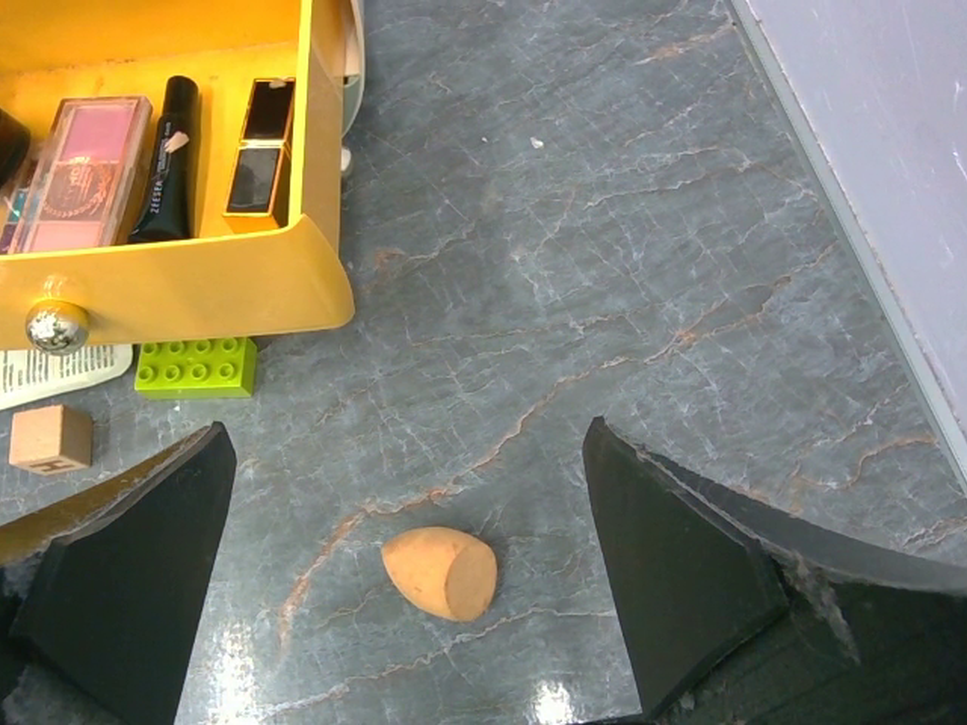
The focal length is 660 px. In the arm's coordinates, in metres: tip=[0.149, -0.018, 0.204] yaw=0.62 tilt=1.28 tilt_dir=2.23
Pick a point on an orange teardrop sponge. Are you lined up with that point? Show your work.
Orange teardrop sponge: at (443, 571)
Going straight down, the gripper lands at: (459, 535)
Gap right in the image ≈ -0.007 m
Gap up in the image ≈ -0.017 m
Image right, in the arm's axes = (cos(yaw), sin(yaw)) = (cos(0.62), sin(0.62)) = (0.814, 0.581)
Image up, in the arm's axes = (-sin(yaw), cos(yaw)) = (-0.581, 0.814)
Move = gap right * image right + gap up * image up = -0.007 * (0.814, 0.581) + (-0.017) * (-0.581, 0.814) = (0.004, -0.018) m
Goal = tip + move = (0.149, -0.018) + (0.004, -0.018) = (0.153, -0.036) m
Length of the move = sqrt(0.004^2 + (-0.018)^2) = 0.018 m
Lined up (within 0.02 m)? 0.018 < 0.02, so yes
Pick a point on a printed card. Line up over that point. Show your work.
Printed card: at (35, 379)
Going straight down, the gripper lands at: (459, 535)
Gap right in the image ≈ -0.256 m
Gap up in the image ≈ 0.101 m
Image right, in the arm's axes = (cos(yaw), sin(yaw)) = (cos(0.62), sin(0.62)) = (0.814, 0.581)
Image up, in the arm's axes = (-sin(yaw), cos(yaw)) = (-0.581, 0.814)
Move = gap right * image right + gap up * image up = -0.256 * (0.814, 0.581) + 0.101 * (-0.581, 0.814) = (-0.267, -0.067) m
Goal = tip + move = (0.149, -0.018) + (-0.267, -0.067) = (-0.118, -0.085) m
Length of the move = sqrt((-0.267)^2 + (-0.067)^2) = 0.275 m
Lined up before moving (within 0.02 m)? 0.275 >= 0.02, so no
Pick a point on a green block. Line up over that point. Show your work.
Green block: at (198, 367)
Going straight down, the gripper lands at: (459, 535)
Gap right in the image ≈ -0.144 m
Gap up in the image ≈ 0.096 m
Image right, in the arm's axes = (cos(yaw), sin(yaw)) = (cos(0.62), sin(0.62)) = (0.814, 0.581)
Image up, in the arm's axes = (-sin(yaw), cos(yaw)) = (-0.581, 0.814)
Move = gap right * image right + gap up * image up = -0.144 * (0.814, 0.581) + 0.096 * (-0.581, 0.814) = (-0.173, -0.006) m
Goal = tip + move = (0.149, -0.018) + (-0.173, -0.006) = (-0.024, -0.024) m
Length of the move = sqrt((-0.173)^2 + (-0.006)^2) = 0.173 m
Lined up before moving (within 0.02 m)? 0.173 >= 0.02, so no
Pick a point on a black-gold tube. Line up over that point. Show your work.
Black-gold tube: at (265, 151)
Going straight down, the gripper lands at: (459, 535)
Gap right in the image ≈ -0.075 m
Gap up in the image ≈ 0.157 m
Image right, in the arm's axes = (cos(yaw), sin(yaw)) = (cos(0.62), sin(0.62)) = (0.814, 0.581)
Image up, in the arm's axes = (-sin(yaw), cos(yaw)) = (-0.581, 0.814)
Move = gap right * image right + gap up * image up = -0.075 * (0.814, 0.581) + 0.157 * (-0.581, 0.814) = (-0.152, 0.084) m
Goal = tip + move = (0.149, -0.018) + (-0.152, 0.084) = (-0.003, 0.066) m
Length of the move = sqrt((-0.152)^2 + 0.084^2) = 0.174 m
Lined up before moving (within 0.02 m)? 0.174 >= 0.02, so no
